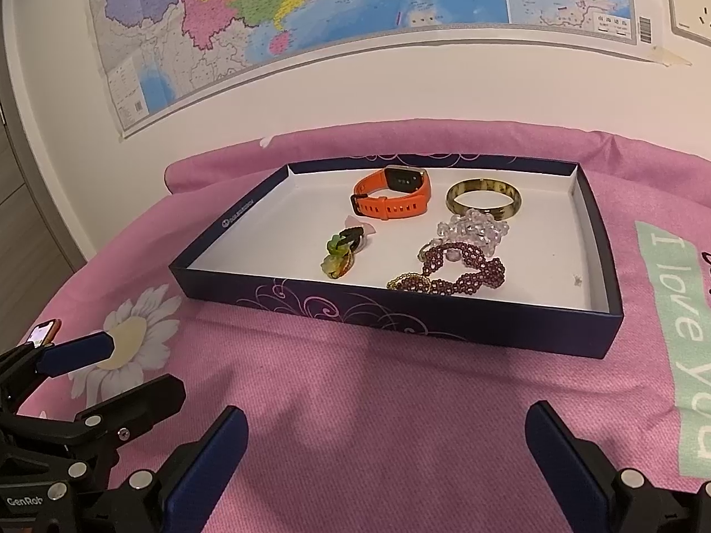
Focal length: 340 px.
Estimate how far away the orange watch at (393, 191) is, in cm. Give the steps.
Physical span: about 6.5 cm
Edge pixels: (351, 196), (430, 188)
Span in the image = sqrt((430 - 351)^2 + (196 - 188)^2) = 79 px
Depth = focal length * physical span / span in the image = 340 * 6.5 / 79 = 28.0 cm
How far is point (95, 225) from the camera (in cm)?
87.4
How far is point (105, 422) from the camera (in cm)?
8.9
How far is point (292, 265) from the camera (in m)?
0.244
